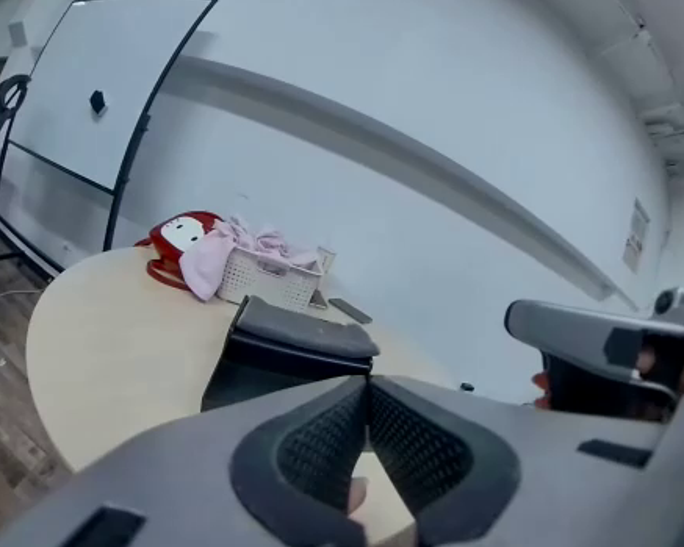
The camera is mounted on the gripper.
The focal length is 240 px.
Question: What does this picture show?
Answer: It shows a wide-angle view from a gripper over a light-coloured table holding a basket of pink cloth, a red item with a white face, and a dark object with a grey top.

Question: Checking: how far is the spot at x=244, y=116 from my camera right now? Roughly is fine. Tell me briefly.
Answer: Close to 35 inches.

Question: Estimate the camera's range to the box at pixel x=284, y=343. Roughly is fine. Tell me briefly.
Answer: Somewhere near 14 inches.

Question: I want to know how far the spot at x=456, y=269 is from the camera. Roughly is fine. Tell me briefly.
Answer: I'd estimate 42 inches.

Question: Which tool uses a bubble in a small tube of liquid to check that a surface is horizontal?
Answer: A spirit level

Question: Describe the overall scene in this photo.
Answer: A gripper reaches over a pale, rounded table set near a plain white wall. On the table are a white basket with pink cloth in it, a red item with a white cartoon-like face, and a dark object with a grey top. A whiteboard on a dark frame stands at the left.

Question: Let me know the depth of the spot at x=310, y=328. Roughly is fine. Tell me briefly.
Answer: It's about 17 inches away.

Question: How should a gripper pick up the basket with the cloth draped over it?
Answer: Grip it firmly by the rim or handle and keep it level, taking care not to snag the hanging cloth.

